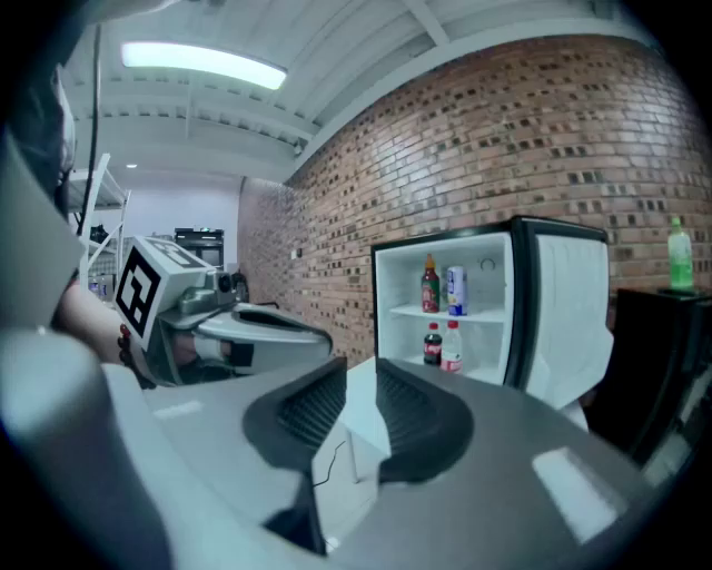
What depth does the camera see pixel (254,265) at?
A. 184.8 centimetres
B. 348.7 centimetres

B. 348.7 centimetres

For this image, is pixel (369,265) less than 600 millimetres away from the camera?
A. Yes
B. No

B. No

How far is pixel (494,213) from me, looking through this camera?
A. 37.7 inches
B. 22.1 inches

B. 22.1 inches

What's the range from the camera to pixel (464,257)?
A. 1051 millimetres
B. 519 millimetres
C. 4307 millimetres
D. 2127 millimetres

B. 519 millimetres

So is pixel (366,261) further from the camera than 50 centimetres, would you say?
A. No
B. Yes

B. Yes

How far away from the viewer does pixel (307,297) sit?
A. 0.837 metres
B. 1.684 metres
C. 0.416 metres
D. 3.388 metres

B. 1.684 metres

